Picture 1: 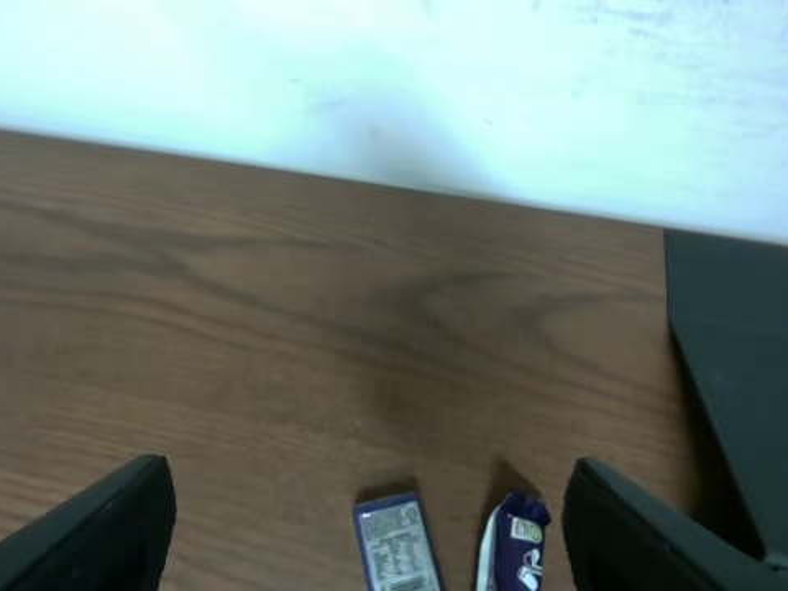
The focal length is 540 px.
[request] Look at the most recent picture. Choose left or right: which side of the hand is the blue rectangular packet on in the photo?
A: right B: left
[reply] A
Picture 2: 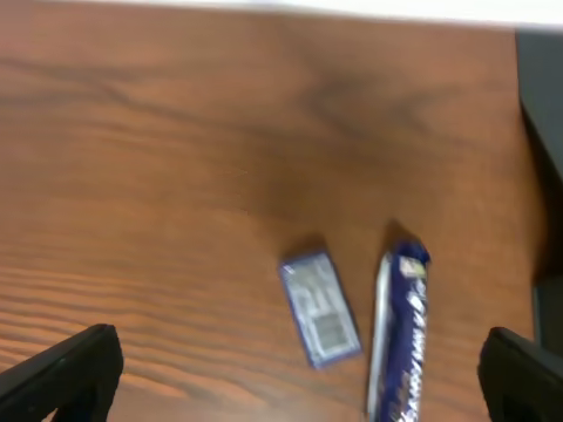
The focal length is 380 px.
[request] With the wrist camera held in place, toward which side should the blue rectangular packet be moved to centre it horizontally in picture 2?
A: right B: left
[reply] B
